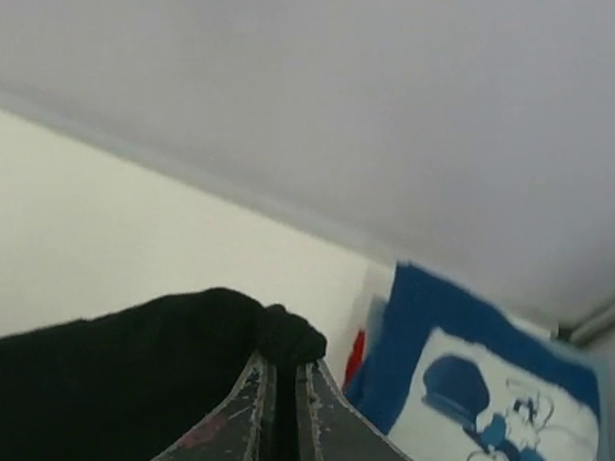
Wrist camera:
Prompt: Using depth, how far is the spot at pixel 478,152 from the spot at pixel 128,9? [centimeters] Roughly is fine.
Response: I get 34cm.

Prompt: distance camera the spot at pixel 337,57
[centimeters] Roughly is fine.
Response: Roughly 53cm.

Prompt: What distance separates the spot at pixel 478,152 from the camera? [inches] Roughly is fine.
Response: It's about 22in away.

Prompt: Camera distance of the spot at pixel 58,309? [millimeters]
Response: The depth is 542mm.

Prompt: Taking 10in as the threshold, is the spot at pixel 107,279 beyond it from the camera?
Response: yes

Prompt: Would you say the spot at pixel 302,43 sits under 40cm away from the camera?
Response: no

